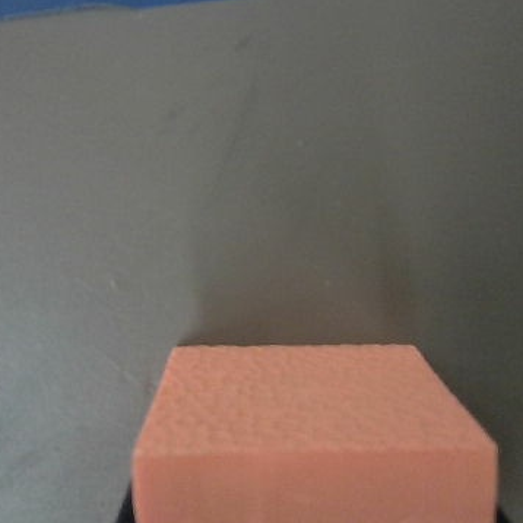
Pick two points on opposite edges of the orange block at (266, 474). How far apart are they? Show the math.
True span ~ 5.8 cm
Endpoints: (133, 474), (495, 474)
Span in pixels = 495 - 133 = 362 px
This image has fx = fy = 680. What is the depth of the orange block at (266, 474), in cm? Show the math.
Distance from the camera = focal length * true span / span in pixels = 680 * 5.8 / 362 = 10.9 cm
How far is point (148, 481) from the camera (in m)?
0.11
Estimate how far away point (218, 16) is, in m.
0.15
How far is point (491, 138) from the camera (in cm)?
15.8
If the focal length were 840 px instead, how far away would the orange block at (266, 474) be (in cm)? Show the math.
Distance from the camera = focal length * true span / span in pixels = 840 * 5.8 / 362 = 13.5 cm
